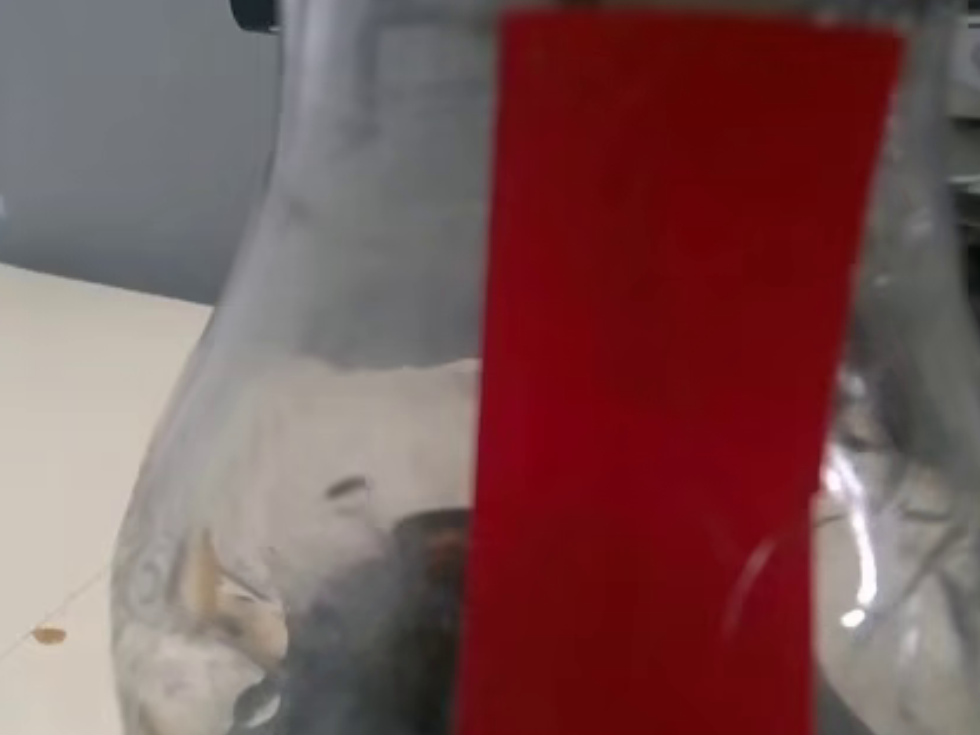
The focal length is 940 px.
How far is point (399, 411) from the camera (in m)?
0.142
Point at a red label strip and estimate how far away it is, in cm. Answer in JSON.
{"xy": [665, 517], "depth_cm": 8.4}
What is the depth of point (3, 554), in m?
0.411
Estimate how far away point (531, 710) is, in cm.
8.0
